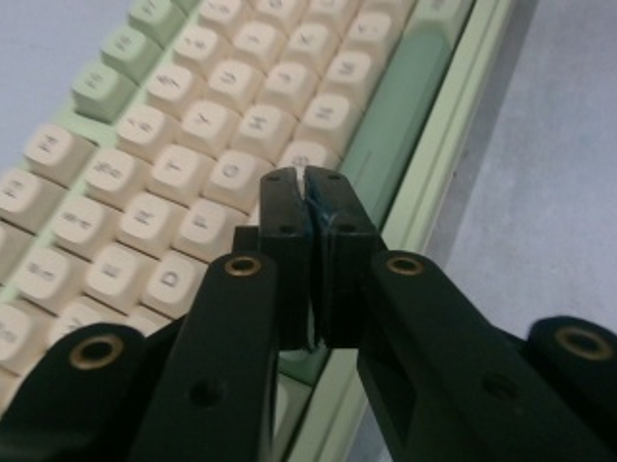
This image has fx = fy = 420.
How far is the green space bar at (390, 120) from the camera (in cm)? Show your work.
Real size ≈ 1.7 cm
Edges: (367, 110), (418, 132)
Size in pixels = √((418 - 367)² + (132 - 110)²) = 56 px
Distance from the camera = focal length × real size / size in pixels = 420 × 1.7 / 56 = 12.8 cm
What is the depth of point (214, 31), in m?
0.153
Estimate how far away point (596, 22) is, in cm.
15.6
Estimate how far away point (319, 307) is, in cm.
8.8
